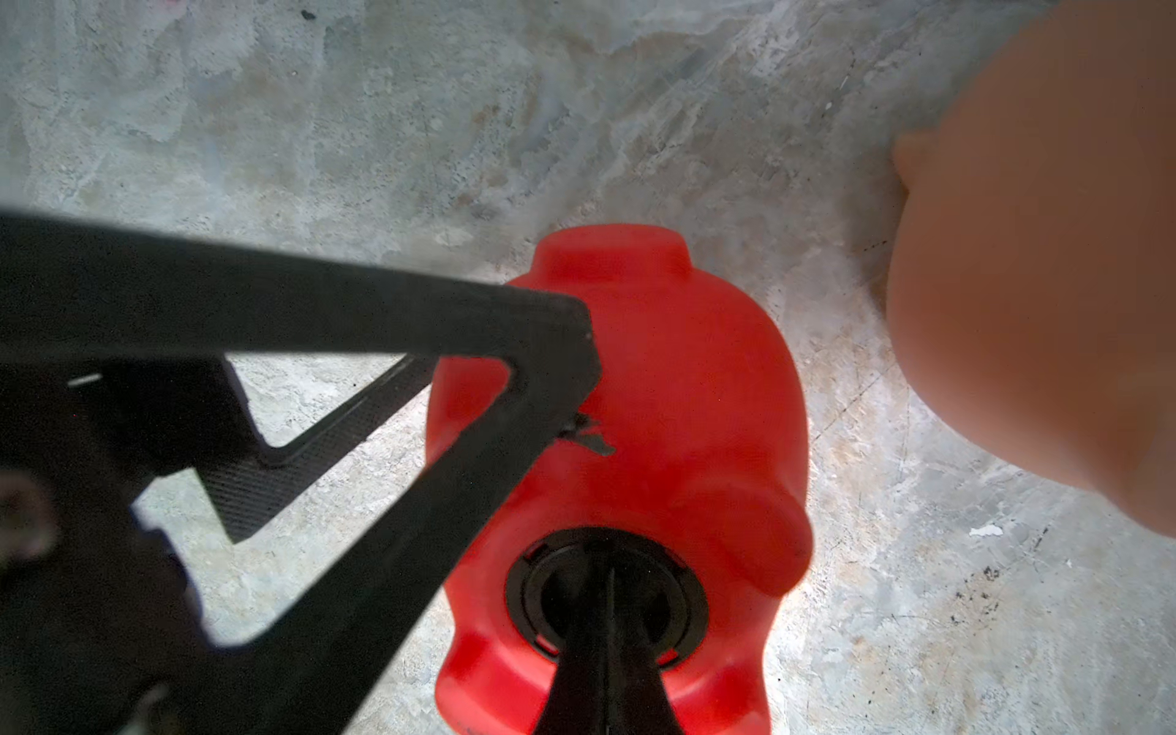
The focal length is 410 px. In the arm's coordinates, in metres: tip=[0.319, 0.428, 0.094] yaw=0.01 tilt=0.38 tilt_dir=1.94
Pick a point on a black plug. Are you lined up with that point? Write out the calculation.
Black plug: at (674, 612)
Where the gripper would land: (627, 464)
Error right in the picture ≈ 0.017 m
Error up in the picture ≈ 0.005 m (measured in the arm's xy plane; from this camera angle, the point appears below the landing spot)
Picture right, in the arm's axes = (cos(yaw), sin(yaw)) = (cos(0.01), sin(0.01)) = (1.000, 0.010)
Picture up, in the arm's axes = (-sin(yaw), cos(yaw)) = (-0.010, 1.000)
Move = error right · picture right + error up · picture up = 0.017 · (1.000, 0.010) + 0.005 · (-0.010, 1.000) = (0.017, 0.005) m
New position = tip + move = (0.319, 0.428) + (0.017, 0.005) = (0.336, 0.433) m
Distance to move = √(0.017² + 0.005²) = 0.018 m
Lined up (within 0.02 m)? 0.018 < 0.02, so yes
